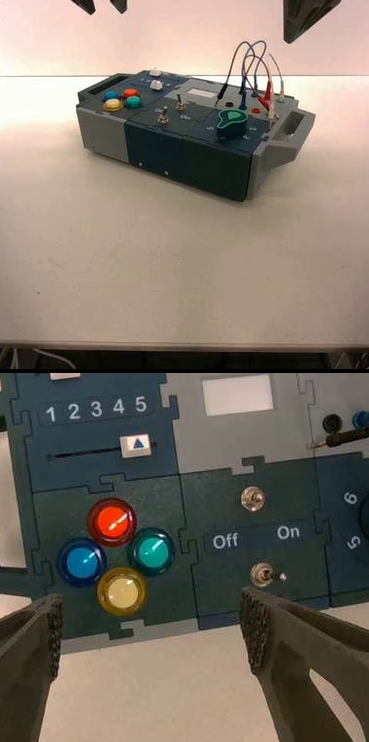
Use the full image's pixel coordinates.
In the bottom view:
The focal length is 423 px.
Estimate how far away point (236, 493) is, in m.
0.290
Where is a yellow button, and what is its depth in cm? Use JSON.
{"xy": [122, 591], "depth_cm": 26.7}
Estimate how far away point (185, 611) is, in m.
0.288
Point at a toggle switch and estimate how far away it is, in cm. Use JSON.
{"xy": [263, 576], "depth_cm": 29.4}
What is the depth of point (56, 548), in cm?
27.6
